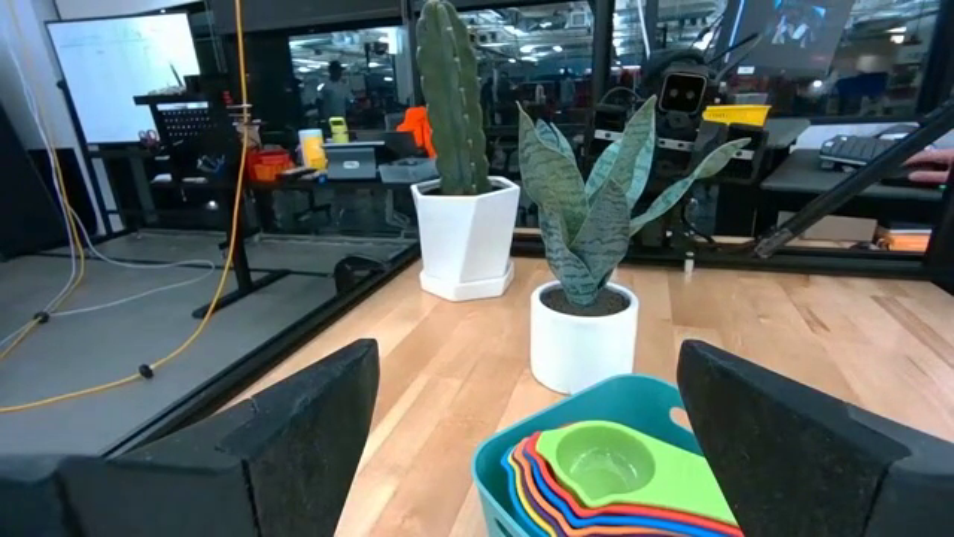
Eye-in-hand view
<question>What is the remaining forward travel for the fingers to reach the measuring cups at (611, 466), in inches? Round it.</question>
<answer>5 in along the approach axis.</answer>
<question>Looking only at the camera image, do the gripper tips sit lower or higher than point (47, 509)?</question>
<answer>The gripper tips are higher in the camera image.</answer>
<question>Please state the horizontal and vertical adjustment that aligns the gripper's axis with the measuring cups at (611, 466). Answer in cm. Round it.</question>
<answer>It's 6 cm to the right and 13 cm down in the gripper's frame.</answer>
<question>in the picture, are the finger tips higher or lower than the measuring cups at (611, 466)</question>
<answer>In the picture, the finger tips appear higher than the measuring cups at (611, 466).</answer>
